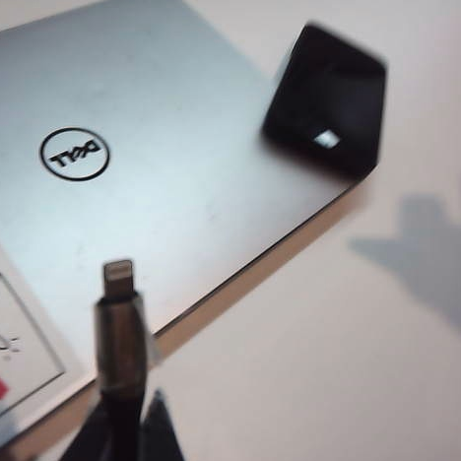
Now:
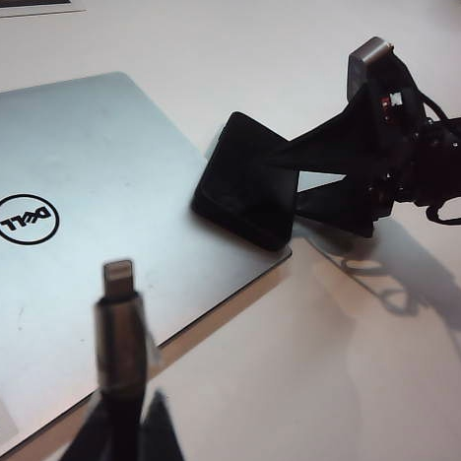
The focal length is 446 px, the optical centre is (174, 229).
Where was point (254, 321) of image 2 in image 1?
[331, 252]
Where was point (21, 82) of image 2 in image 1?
[56, 11]
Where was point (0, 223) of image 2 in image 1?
[49, 160]
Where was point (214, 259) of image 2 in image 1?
[282, 186]
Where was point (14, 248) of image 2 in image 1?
[65, 185]
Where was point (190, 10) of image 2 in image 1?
out of view
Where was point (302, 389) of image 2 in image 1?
[391, 322]
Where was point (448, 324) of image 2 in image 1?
out of view
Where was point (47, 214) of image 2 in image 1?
[97, 147]
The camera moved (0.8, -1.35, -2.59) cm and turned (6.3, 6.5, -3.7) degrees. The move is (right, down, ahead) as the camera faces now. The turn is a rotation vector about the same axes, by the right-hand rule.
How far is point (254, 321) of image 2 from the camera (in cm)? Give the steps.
Match in image 1: (331, 252)
Lens distortion: small
Corrected for the turn = (331, 252) rotated by (-6.3, -6.5, 3.7) degrees = (274, 308)
Parallax in x = 274 − 254 = 20 px
Pixels from centre = 274 − 174 = 100 px
Depth = (focal length × move right − pixels from centre × move ahead) / parallax = (446 × 0.8 − 100 × (-2.59)) / 20 = (356.8 − (-259)) / 20 = 615.8 / 20 = 30.8 cm
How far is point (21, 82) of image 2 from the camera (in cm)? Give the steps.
Match in image 1: (56, 11)
Lens distortion: small
Corrected for the turn = (56, 11) rotated by (-6.3, -6.5, 3.7) degrees = (20, 54)
Parallax in y = 54 − 82 = -28 px
Pixels from centre = 54 − 229 = -175 px
Depth = (focal length × move down − pixels from centre × move ahead) / parallax = (446 × (-1.35) − (-175) × (-2.59)) / (-28) = (-602.1 − 453.25) / (-28) = -1055.35 / (-28) = 37.7 cm
